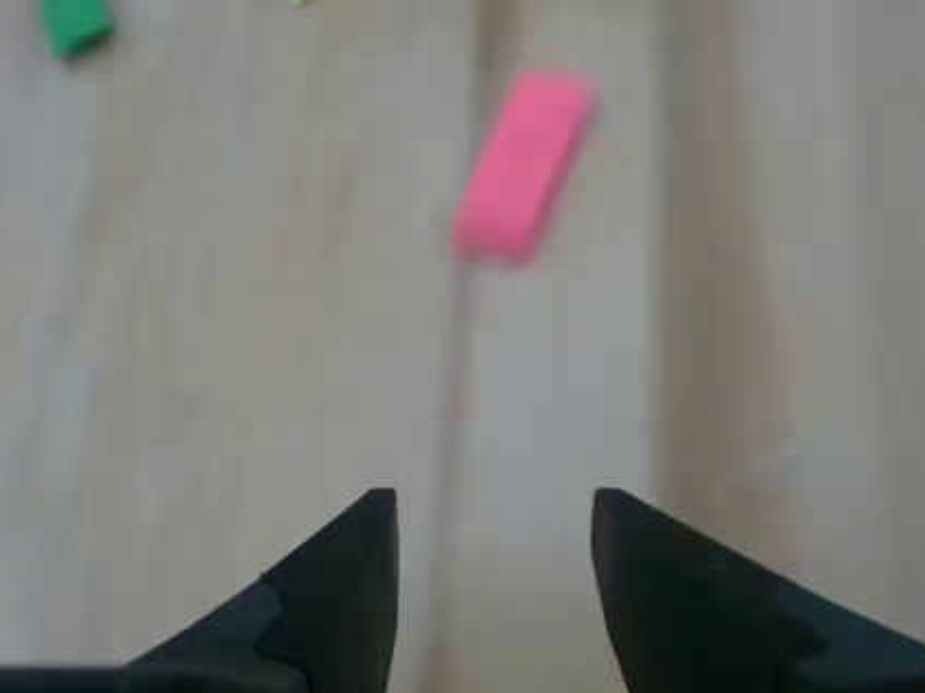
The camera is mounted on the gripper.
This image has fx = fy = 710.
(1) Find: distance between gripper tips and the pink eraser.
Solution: approximately 11.3cm
